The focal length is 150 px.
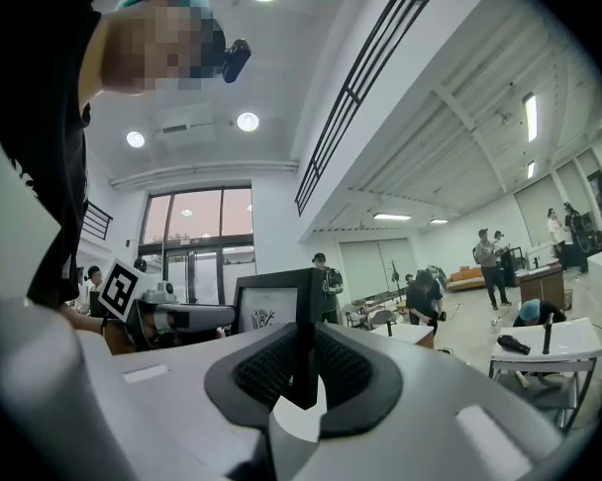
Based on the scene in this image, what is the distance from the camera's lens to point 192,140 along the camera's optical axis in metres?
3.237

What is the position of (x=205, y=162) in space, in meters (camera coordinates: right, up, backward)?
(-2.760, 2.274, -3.719)

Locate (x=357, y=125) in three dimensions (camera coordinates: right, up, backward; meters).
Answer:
(0.623, 1.308, -1.404)

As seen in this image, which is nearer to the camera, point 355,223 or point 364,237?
point 355,223

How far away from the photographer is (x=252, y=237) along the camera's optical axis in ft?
13.545

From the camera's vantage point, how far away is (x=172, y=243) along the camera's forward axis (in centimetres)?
348.7

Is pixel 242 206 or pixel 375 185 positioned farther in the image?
pixel 242 206

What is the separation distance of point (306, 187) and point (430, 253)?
5.982 metres

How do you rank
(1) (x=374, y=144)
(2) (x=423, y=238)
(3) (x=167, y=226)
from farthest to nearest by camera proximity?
(2) (x=423, y=238), (3) (x=167, y=226), (1) (x=374, y=144)

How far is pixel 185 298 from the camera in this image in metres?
3.215

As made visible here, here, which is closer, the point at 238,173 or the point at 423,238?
the point at 238,173

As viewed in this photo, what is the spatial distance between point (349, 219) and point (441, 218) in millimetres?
3547

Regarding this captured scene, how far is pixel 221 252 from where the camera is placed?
386.1 cm

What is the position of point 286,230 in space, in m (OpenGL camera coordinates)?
(-0.407, 0.295, -4.230)

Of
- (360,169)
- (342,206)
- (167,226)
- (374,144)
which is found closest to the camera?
(374,144)

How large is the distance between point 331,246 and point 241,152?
4133 mm

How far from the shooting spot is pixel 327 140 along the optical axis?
2389 millimetres

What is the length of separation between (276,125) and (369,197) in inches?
136.71

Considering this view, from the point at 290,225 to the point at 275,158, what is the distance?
2.283 m

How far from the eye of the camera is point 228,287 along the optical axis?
3.647m

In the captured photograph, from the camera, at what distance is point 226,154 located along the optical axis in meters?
4.172

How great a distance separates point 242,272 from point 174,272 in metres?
1.905

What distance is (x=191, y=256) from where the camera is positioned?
3608 mm
